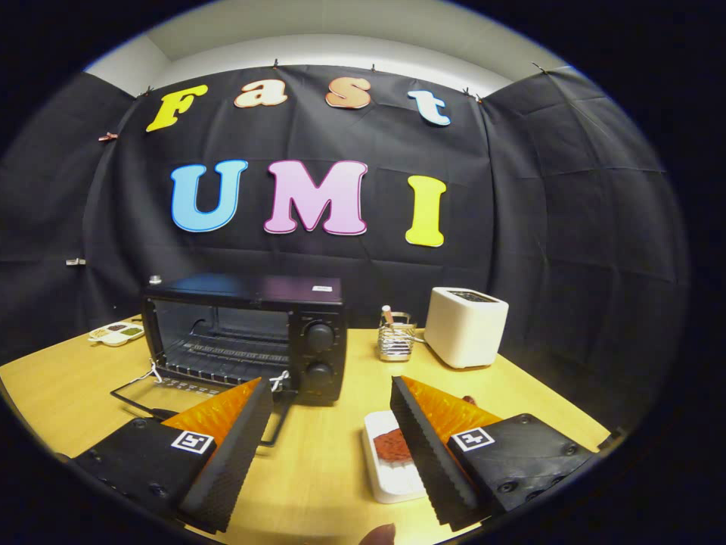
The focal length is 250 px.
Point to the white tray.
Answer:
(389, 484)

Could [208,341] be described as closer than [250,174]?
Yes

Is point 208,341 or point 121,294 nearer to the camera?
point 208,341

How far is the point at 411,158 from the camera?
868mm

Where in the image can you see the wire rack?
[223,356]

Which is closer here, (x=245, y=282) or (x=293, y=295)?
(x=293, y=295)

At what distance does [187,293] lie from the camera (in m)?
0.30

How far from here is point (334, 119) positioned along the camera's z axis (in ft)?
2.64

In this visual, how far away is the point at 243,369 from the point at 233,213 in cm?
65.1

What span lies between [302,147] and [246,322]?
2.380ft

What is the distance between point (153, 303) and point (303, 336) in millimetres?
266

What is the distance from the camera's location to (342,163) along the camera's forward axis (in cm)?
82.3

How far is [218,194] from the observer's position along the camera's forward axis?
0.75 metres

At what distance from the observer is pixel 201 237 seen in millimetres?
752

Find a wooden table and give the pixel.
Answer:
(323, 469)

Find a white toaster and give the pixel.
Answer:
[466,328]

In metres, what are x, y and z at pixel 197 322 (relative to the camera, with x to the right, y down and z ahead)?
(-0.358, 0.123, 0.445)

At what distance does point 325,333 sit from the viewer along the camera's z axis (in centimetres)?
29.3

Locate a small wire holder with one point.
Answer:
(395, 337)

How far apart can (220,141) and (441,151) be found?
89.2cm

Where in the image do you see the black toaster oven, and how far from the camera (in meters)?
(251, 337), 0.505 meters

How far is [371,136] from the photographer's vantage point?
0.83 metres

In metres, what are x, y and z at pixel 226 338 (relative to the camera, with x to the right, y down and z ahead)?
(-0.306, 0.172, 0.482)
